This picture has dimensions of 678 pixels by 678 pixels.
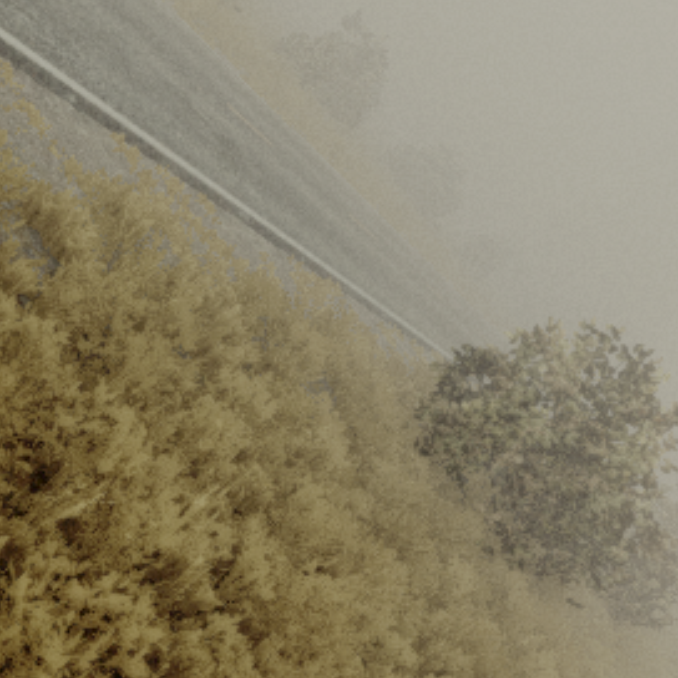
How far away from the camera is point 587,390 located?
42.3 feet

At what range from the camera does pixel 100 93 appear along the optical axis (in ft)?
31.0

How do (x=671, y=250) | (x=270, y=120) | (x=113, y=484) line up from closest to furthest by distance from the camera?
(x=113, y=484)
(x=270, y=120)
(x=671, y=250)

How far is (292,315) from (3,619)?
6799 millimetres

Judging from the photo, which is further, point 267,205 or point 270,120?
point 270,120

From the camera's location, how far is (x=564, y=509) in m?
13.5

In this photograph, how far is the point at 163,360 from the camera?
6.09 metres

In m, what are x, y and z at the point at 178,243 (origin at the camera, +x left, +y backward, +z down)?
(1.88, -8.98, -1.07)

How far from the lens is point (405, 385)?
1391cm

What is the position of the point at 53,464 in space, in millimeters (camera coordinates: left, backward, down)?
(1831, -4796, 806)

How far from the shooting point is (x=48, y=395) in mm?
4494

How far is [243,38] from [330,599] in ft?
64.9

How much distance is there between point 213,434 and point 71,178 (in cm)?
323

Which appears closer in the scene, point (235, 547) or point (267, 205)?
point (235, 547)

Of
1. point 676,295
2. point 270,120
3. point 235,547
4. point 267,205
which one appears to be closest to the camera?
point 235,547

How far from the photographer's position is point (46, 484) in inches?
182

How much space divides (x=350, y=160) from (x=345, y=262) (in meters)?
14.9

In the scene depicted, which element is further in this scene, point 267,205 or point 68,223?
point 267,205

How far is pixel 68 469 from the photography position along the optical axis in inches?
180

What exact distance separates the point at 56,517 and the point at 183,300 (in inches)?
115

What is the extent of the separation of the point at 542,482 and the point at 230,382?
292 inches
